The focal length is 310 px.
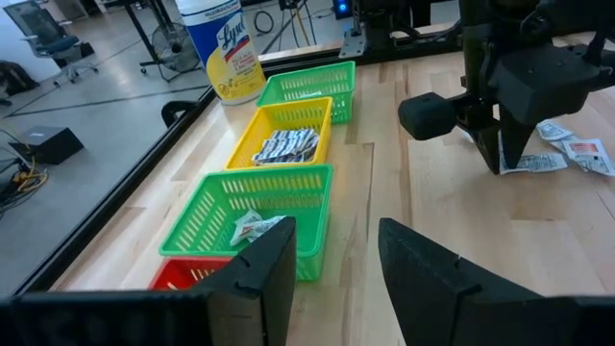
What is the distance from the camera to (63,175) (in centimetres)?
265.1

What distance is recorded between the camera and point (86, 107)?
12.661ft

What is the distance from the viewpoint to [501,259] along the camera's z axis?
0.866 feet

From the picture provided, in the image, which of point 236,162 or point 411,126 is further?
point 236,162

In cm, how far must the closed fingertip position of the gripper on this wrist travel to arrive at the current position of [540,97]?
20.4

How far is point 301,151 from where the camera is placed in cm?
40.2

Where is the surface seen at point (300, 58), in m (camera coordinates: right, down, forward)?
(-0.024, -0.275, 0.725)

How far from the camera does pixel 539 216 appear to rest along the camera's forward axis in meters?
0.29

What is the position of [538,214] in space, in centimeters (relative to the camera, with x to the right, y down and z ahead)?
(21.3, 3.6, 28.8)

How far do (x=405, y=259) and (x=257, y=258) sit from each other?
0.04 metres

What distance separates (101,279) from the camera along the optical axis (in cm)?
35.5

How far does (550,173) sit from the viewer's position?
1.053 ft

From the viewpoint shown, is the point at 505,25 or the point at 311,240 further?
the point at 311,240

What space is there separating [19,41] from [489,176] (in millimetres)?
5907

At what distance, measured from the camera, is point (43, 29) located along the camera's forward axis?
4077 millimetres

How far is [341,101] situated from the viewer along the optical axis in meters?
0.47

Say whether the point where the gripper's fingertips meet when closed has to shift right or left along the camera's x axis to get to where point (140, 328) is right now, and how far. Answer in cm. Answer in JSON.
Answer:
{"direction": "left", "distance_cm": 3.0}

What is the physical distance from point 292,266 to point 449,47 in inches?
25.73

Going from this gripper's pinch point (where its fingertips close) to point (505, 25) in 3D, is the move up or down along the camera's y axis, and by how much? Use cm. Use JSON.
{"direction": "up", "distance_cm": 14.0}

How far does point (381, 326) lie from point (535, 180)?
0.22 m

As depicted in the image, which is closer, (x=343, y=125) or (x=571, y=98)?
(x=571, y=98)

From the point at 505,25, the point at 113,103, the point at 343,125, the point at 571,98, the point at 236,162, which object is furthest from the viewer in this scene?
the point at 113,103

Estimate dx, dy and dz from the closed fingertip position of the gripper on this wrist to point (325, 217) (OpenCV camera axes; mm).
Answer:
(3, 19, 176)

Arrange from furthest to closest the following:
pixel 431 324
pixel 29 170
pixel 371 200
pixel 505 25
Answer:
pixel 29 170, pixel 371 200, pixel 505 25, pixel 431 324

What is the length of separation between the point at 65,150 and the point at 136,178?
328.5 centimetres

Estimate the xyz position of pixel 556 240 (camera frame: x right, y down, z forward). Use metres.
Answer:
(0.211, 0.055, 0.264)

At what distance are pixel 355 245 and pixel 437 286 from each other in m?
0.25
